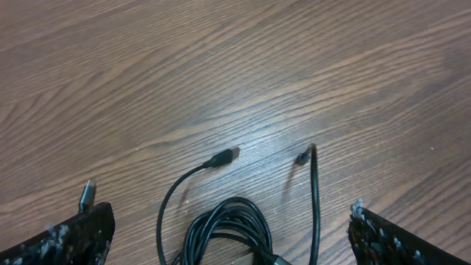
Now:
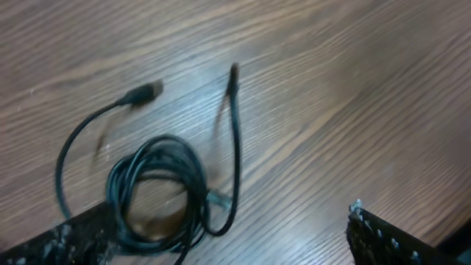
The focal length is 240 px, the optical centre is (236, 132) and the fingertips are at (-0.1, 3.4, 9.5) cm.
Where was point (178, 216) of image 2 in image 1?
out of view
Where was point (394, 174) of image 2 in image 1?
out of view
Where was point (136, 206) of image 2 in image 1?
[205, 262]
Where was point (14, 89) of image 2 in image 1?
[125, 147]
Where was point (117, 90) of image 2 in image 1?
[200, 153]
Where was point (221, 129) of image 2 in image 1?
[289, 196]
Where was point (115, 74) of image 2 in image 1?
[200, 139]
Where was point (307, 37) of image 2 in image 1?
[376, 112]
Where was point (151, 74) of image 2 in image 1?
[230, 141]
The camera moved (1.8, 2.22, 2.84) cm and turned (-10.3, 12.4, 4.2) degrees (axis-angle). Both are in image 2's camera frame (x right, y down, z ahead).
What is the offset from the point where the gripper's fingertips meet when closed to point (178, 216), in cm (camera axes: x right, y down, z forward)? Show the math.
Match in image 1: out of view, so can't triangulate
Estimated depth ≈ 23.9 cm
Right of the camera = (x - centre x) × depth / focal length = (178 - 236) × 23.9 / 240 = -5.8 cm
Down from the camera = (y - centre y) × depth / focal length = (216 - 132) × 23.9 / 240 = 8.4 cm
From the fingertips = (right, down, depth) - fingertips = (-5.8, 8.4, 23.9) - (-0.1, 3.4, 9.5) = (-5.7, 5.0, 14.4) cm
Would the fingertips close on that exact spot? no
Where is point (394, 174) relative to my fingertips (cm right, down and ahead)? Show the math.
Match in image 1: out of view, so can't triangulate
Estimated depth ≈ 28.1 cm
Right of the camera ≈ 18.8 cm
Down from the camera ≈ 5.0 cm
From the fingertips = (right, down, depth) - fingertips = (18.8, 5.0, 28.1) - (-0.1, 3.4, 9.5) = (18.9, 1.6, 18.6) cm
Would the fingertips close on that exact spot? no
